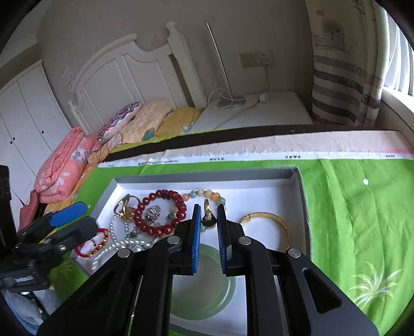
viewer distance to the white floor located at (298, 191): 5.6 inches
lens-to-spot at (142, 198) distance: 9.0 inches
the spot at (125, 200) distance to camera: 8.5 inches
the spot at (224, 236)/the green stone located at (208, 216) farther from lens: the green stone located at (208, 216)
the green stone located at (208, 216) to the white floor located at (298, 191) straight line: 3.6 inches
